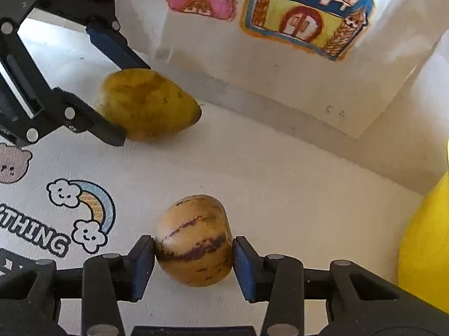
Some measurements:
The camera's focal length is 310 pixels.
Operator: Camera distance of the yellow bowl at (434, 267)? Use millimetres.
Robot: Roughly 141 millimetres.
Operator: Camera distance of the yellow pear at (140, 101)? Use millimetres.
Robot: Roughly 194 millimetres.
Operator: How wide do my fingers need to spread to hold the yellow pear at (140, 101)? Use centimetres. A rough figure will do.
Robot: It measures about 6 centimetres.
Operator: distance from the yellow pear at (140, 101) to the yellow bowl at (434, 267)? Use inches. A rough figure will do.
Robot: It comes to 9 inches.
